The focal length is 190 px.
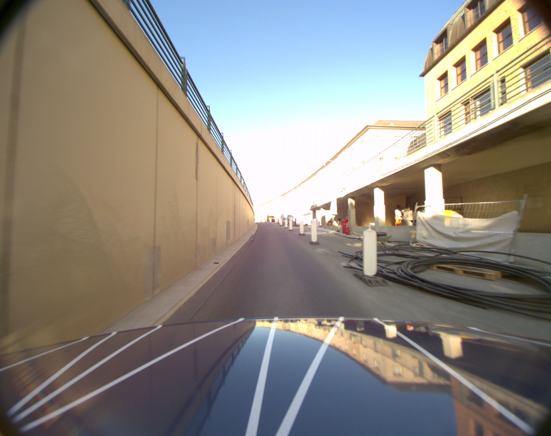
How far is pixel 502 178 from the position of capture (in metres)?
9.57

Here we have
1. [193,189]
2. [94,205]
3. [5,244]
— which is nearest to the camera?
[5,244]

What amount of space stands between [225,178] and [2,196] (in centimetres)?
783

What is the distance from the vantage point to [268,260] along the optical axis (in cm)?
754

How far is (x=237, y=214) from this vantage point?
41.2ft

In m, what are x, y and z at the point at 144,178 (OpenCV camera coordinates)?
(-2.33, -0.74, 3.41)

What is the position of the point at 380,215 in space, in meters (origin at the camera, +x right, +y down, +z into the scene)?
(6.43, -0.27, 12.01)

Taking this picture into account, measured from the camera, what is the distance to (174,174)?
176 inches

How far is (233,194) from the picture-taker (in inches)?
440

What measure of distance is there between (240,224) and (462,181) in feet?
44.6

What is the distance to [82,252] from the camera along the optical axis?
90.7 inches

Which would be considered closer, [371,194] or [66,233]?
[66,233]

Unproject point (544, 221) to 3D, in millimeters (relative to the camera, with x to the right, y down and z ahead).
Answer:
(11205, 37, 8106)

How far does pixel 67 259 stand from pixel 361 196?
1711 centimetres

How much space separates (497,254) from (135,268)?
29.9ft

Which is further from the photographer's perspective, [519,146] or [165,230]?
[519,146]

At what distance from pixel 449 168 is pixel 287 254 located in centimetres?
810

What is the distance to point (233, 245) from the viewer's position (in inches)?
434

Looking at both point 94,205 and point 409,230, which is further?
point 409,230

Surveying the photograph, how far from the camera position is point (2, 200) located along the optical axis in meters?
1.63

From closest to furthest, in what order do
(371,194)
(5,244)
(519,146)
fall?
(5,244) → (519,146) → (371,194)

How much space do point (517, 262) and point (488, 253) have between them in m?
0.90

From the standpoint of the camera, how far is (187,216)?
512 centimetres
